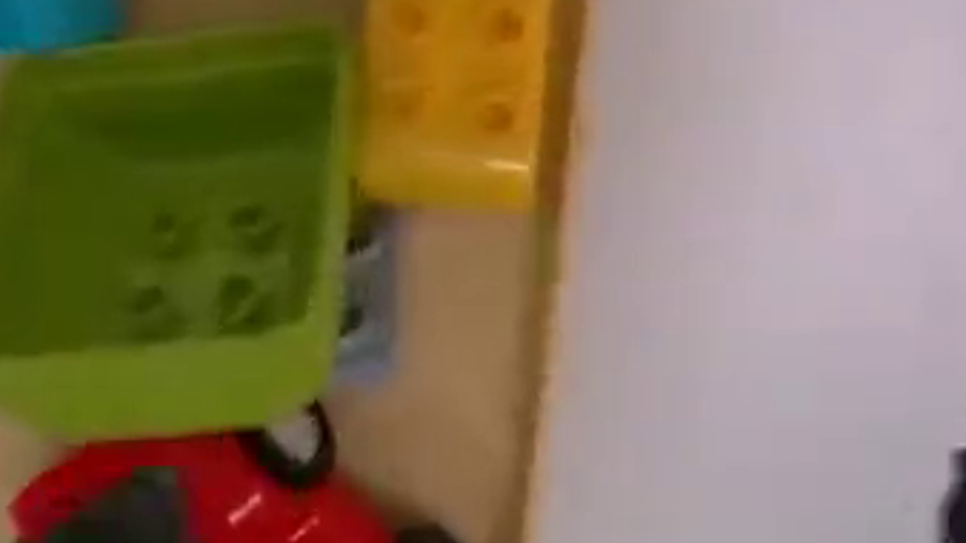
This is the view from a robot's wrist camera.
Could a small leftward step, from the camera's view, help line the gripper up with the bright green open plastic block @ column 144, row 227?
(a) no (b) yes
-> b
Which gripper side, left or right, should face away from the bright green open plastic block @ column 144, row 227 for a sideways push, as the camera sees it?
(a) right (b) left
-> a
